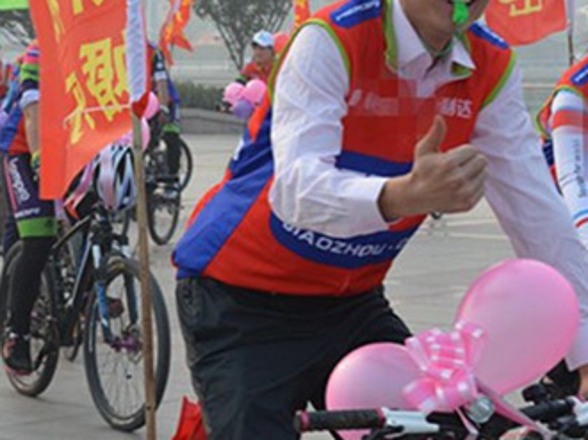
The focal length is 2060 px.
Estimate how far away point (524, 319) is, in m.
3.693
